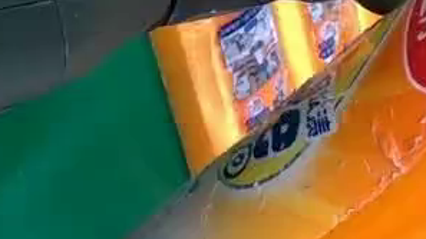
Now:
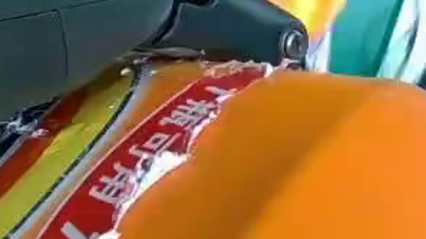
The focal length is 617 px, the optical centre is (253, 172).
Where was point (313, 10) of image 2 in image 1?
out of view
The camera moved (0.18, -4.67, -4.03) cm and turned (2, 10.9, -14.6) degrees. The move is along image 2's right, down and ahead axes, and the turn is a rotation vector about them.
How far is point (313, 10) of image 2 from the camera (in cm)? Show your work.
Same point in image 1: out of view, so can't triangulate
Estimated depth ≈ 46.1 cm
